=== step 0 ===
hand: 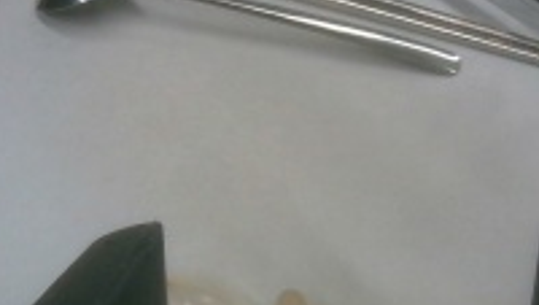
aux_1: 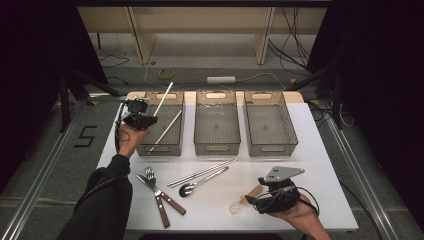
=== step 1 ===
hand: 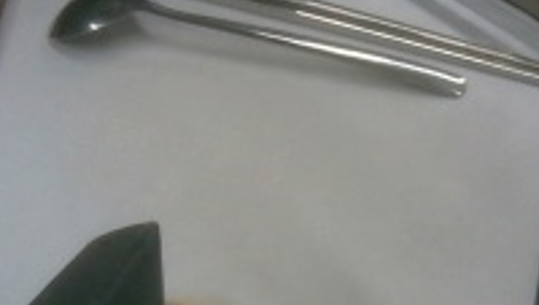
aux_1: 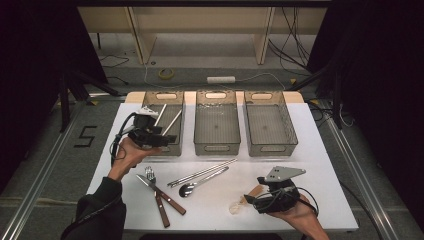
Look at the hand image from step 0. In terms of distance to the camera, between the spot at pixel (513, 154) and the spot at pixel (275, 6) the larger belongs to the spot at pixel (275, 6).
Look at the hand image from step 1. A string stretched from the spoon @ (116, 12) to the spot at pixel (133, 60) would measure twenty-four millimetres.
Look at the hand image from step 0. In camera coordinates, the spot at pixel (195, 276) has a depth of one hundred eighty-three millimetres.
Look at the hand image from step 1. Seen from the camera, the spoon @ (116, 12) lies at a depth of two hundred fifty-nine millimetres.
